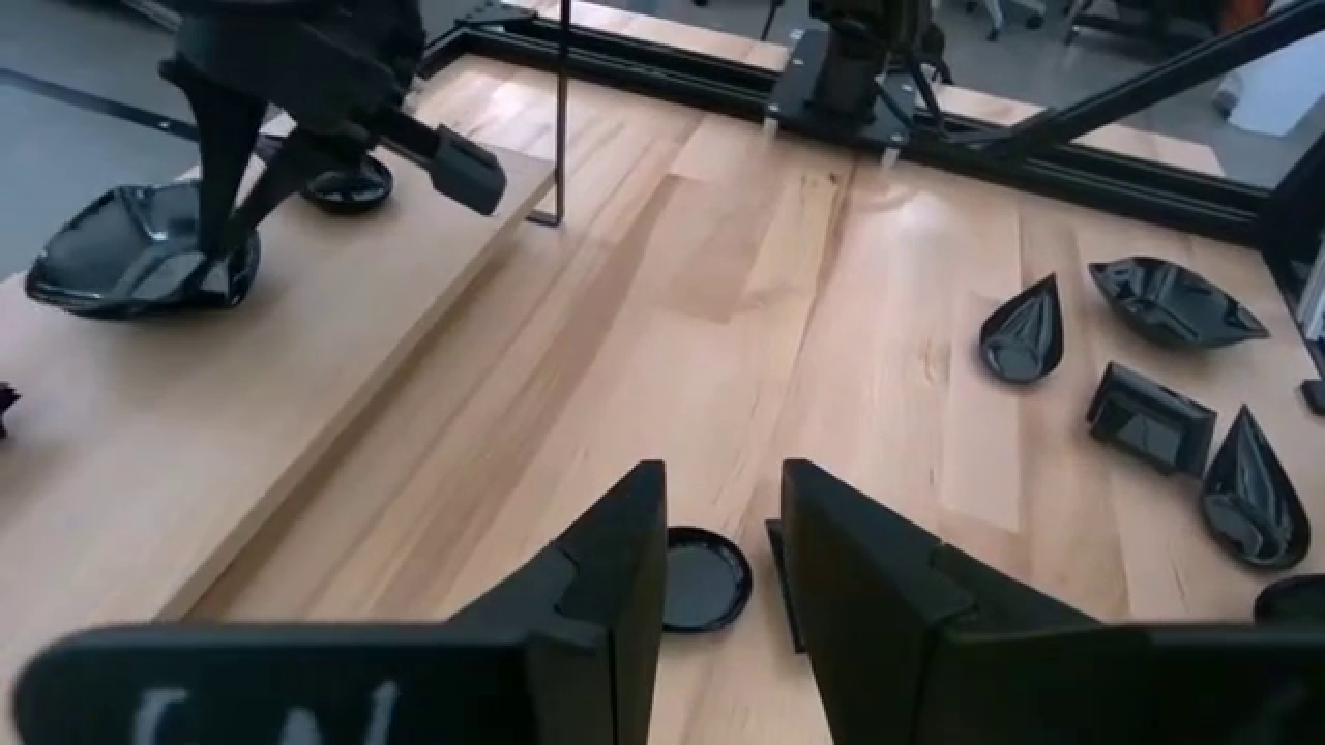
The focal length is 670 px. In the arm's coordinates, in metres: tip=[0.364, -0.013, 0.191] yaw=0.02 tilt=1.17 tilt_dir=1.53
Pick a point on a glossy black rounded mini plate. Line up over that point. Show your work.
Glossy black rounded mini plate: at (127, 247)
Going straight down, the gripper lands: below the image
Gap right in the image ≈ -0.259 m
Gap up in the image ≈ 0.210 m
Image right, in the arm's axes = (cos(yaw), sin(yaw)) = (cos(0.02), sin(0.02)) = (1.000, 0.020)
Image up, in the arm's axes = (-sin(yaw), cos(yaw)) = (-0.020, 1.000)
Move = gap right · image right + gap up · image up = -0.259 · (1.000, 0.020) + 0.210 · (-0.020, 1.000) = (-0.263, 0.205) m
Target = tip + move = (0.364, -0.013) + (-0.263, 0.205) = (0.101, 0.192) m
Distance to move = √((-0.263)² + 0.205²) = 0.333 m
Lined up to begin with (within 0.02 m)? 0.333 ≥ 0.02, so no
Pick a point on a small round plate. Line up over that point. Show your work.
Small round plate: at (704, 580)
Going straight down, the gripper lands: below the image
Gap right in the image ≈ 0.028 m
Gap up in the image ≈ 0.088 m
Image right, in the arm's axes = (cos(yaw), sin(yaw)) = (cos(0.02), sin(0.02)) = (1.000, 0.020)
Image up, in the arm's axes = (-sin(yaw), cos(yaw)) = (-0.020, 1.000)
Move = gap right · image right + gap up · image up = 0.028 · (1.000, 0.020) + 0.088 · (-0.020, 1.000) = (0.026, 0.089) m
Target = tip + move = (0.364, -0.013) + (0.026, 0.089) = (0.390, 0.076) m
Distance to move = √(0.026² + 0.089²) = 0.093 m
Lined up to begin with (within 0.02 m)? 0.093 ≥ 0.02, so no
